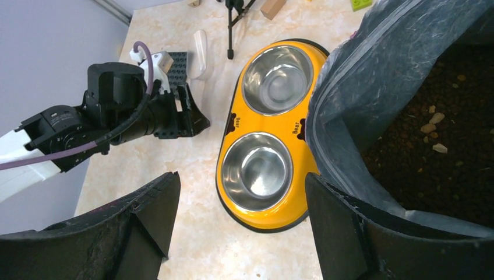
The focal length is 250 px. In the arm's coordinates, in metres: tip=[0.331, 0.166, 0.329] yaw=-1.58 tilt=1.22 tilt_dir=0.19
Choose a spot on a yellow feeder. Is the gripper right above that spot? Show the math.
Yellow feeder: at (266, 163)
Spot straight below the gripper: (329, 204)
Error right in the image ≈ -0.107 m
Error up in the image ≈ 0.078 m
Image right, in the arm's axes = (cos(yaw), sin(yaw)) = (cos(-1.58), sin(-1.58)) = (-0.009, -1.000)
Image up, in the arm's axes = (-sin(yaw), cos(yaw)) = (1.000, -0.009)
Move = error right × image right + error up × image up = -0.107 × (-0.009, -1.000) + 0.078 × (1.000, -0.009) = (0.079, 0.106) m
Target = tip + move = (0.331, 0.166) + (0.079, 0.106) = (0.410, 0.272) m
Distance to move = √(0.079² + 0.106²) = 0.132 m
Lined up (within 0.02 m)? 0.132 ≥ 0.02, so no
